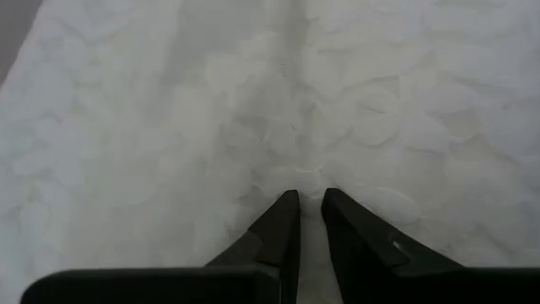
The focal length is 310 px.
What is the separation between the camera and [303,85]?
112 mm

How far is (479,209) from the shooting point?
0.296ft

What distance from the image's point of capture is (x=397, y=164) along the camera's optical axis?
0.100 metres

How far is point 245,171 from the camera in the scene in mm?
114

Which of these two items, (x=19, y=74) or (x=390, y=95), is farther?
(x=19, y=74)

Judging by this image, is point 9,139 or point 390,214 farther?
point 9,139

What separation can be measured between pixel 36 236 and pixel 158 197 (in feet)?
0.190

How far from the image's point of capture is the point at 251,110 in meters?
0.114

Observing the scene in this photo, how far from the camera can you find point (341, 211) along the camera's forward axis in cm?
8.7

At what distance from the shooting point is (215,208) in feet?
0.377

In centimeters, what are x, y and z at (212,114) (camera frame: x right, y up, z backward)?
(-2.2, 1.4, -11.8)

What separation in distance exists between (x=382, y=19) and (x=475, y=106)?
0.044m

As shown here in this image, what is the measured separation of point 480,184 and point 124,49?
5.61 inches

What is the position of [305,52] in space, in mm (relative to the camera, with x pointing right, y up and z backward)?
(13, 37, -114)

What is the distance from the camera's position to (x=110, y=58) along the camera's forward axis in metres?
0.133

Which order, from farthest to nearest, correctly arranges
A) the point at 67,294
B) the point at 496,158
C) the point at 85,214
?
the point at 85,214 > the point at 496,158 > the point at 67,294

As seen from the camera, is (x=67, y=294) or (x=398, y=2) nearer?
(x=67, y=294)

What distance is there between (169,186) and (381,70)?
8.9 centimetres

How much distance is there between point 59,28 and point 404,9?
0.484ft

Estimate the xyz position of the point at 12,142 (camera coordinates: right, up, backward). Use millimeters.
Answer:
(-112, 4, -138)

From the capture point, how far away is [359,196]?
10.2 centimetres

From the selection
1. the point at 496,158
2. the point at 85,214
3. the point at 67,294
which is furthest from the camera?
the point at 85,214

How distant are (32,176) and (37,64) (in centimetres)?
5.0
